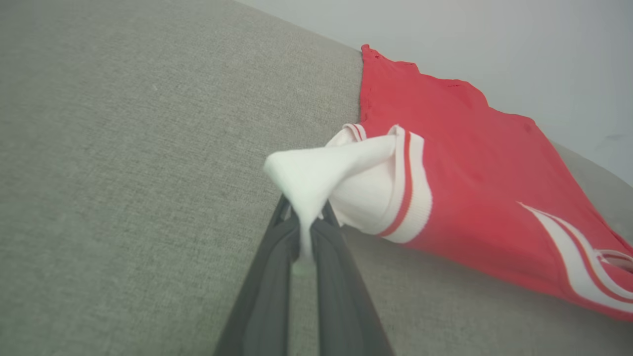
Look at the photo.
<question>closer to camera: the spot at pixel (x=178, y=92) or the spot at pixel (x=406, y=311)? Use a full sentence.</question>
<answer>Comparing how far the spot at pixel (x=178, y=92) and the spot at pixel (x=406, y=311) are from the camera, the nearer is the spot at pixel (x=406, y=311).</answer>
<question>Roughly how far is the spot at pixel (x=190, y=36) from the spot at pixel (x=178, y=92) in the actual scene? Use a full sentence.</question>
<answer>The spot at pixel (x=178, y=92) lies at a distance from the spot at pixel (x=190, y=36) of about 9.5 cm.</answer>
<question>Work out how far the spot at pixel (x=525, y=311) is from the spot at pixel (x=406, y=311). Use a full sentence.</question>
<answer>A straight line from the spot at pixel (x=525, y=311) to the spot at pixel (x=406, y=311) would be 10.9 cm long.</answer>
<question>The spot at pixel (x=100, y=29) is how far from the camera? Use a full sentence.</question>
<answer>In camera coordinates, the spot at pixel (x=100, y=29) has a depth of 21.6 cm.</answer>
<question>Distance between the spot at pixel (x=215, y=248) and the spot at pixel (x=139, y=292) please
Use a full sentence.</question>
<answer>Between the spot at pixel (x=215, y=248) and the spot at pixel (x=139, y=292), the distance is 4.0 cm.</answer>
